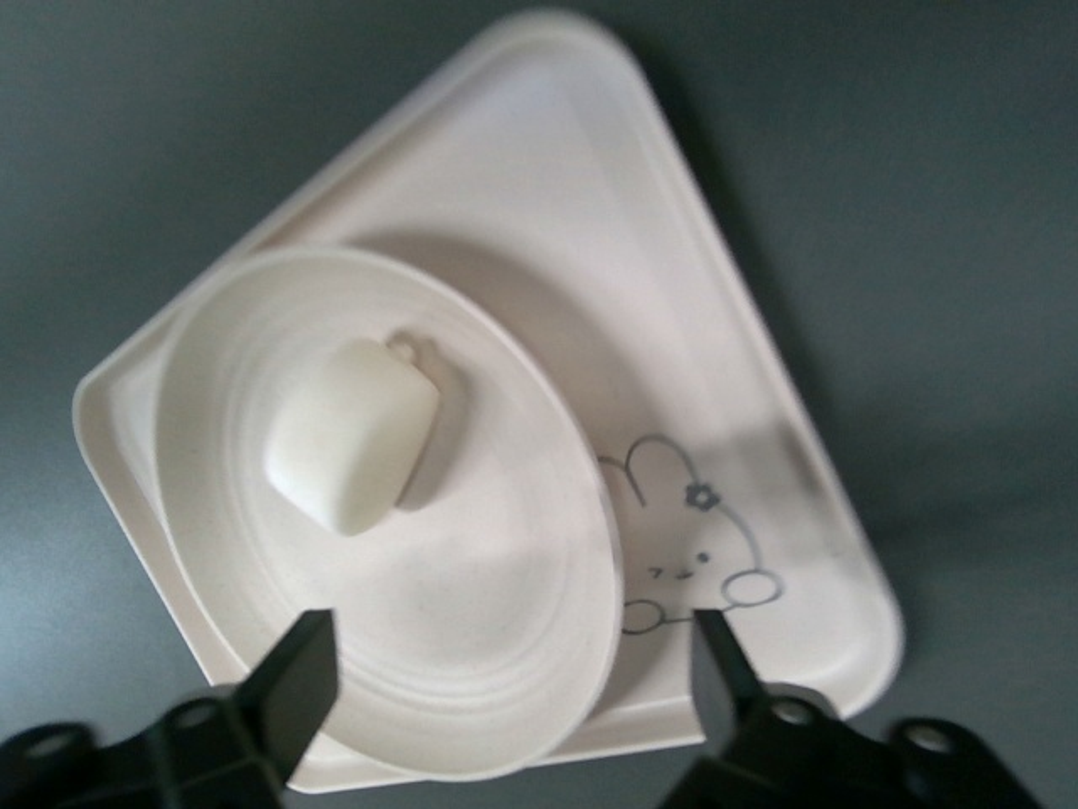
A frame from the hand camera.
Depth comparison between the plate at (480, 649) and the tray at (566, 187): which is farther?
the plate

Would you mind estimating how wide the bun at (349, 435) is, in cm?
4.6 cm

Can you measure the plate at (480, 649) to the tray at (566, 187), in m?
0.164 m

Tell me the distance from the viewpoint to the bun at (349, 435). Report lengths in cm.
20.2 cm

